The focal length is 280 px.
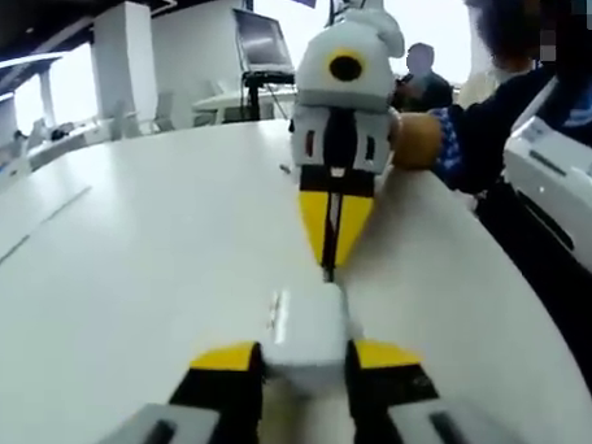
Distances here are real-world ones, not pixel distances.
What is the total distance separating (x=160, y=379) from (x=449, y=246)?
0.227 m

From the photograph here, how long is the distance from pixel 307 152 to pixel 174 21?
5628 millimetres

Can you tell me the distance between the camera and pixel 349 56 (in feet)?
0.528

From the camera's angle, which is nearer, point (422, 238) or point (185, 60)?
point (422, 238)

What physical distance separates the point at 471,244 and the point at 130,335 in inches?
10.52

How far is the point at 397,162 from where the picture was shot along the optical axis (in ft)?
1.171

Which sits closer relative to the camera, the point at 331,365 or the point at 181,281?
the point at 331,365

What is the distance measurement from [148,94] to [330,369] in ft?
16.287

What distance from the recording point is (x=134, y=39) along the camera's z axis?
3050mm

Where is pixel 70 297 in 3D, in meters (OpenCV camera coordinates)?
(-0.188, 0.065, 0.164)

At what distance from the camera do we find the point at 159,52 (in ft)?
13.223

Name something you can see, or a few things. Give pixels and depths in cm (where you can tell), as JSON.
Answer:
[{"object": "monitor", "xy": [270, 40], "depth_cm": 85.3}, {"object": "white charger adapter", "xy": [307, 326], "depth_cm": 10.7}, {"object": "seated person", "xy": [423, 74]}, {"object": "large white table", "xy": [112, 281], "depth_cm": 18.5}]

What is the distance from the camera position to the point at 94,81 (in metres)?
3.904

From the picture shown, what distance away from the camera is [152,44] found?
3.950m

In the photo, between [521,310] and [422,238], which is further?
[422,238]

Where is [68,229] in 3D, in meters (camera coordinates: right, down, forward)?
(-0.300, 0.012, 0.268)

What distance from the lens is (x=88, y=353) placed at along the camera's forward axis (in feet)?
0.400

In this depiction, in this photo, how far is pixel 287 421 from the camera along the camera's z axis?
3.90 inches
